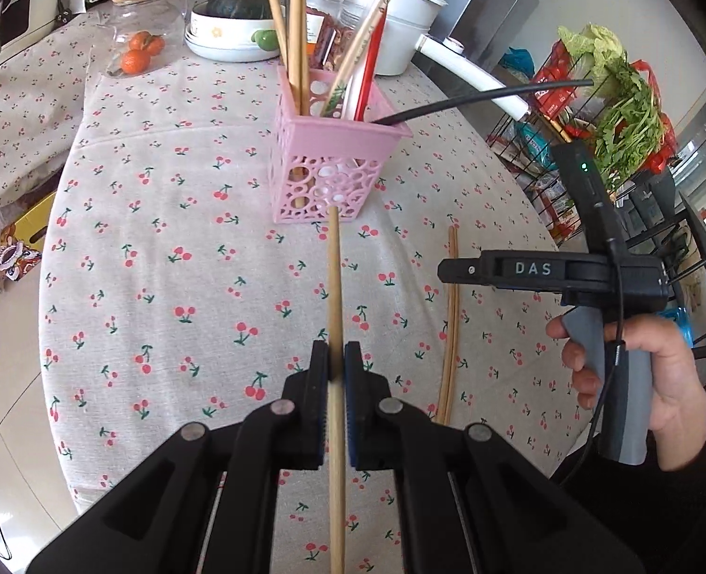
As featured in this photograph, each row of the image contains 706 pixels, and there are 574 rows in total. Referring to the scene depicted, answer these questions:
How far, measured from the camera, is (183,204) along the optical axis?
193 millimetres

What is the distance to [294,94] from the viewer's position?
15.3cm

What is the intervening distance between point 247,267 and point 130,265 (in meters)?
0.089

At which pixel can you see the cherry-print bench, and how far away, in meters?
(159, 264), 0.169 meters

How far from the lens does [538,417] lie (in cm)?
21.8

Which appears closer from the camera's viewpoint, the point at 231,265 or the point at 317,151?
the point at 317,151

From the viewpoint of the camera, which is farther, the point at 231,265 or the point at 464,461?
the point at 231,265

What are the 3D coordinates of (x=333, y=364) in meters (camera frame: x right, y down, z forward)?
(-0.008, 0.033, 0.122)

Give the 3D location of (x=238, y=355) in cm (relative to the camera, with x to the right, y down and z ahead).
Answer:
(-7.1, 4.3, 16.7)

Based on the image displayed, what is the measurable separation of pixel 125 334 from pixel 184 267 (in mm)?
63

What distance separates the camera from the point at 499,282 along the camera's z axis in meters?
0.158

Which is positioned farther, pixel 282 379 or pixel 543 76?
pixel 543 76

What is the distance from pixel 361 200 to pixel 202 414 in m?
0.186

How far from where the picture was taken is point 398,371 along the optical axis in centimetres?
20.0

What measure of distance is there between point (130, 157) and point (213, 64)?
0.210 metres

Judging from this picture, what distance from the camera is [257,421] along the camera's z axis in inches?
2.80

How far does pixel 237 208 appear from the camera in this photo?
0.210 m

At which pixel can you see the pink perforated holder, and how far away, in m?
(334, 169), 0.177 m

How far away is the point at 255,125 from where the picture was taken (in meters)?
0.251
